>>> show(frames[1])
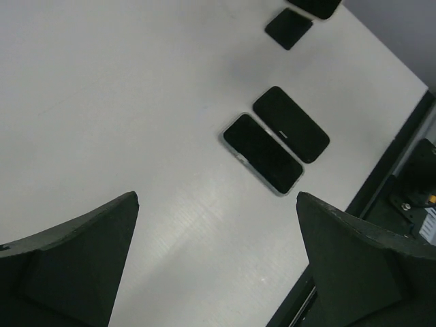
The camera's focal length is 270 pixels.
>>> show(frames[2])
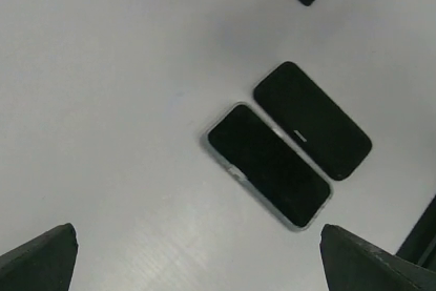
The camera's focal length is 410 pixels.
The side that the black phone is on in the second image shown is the right.
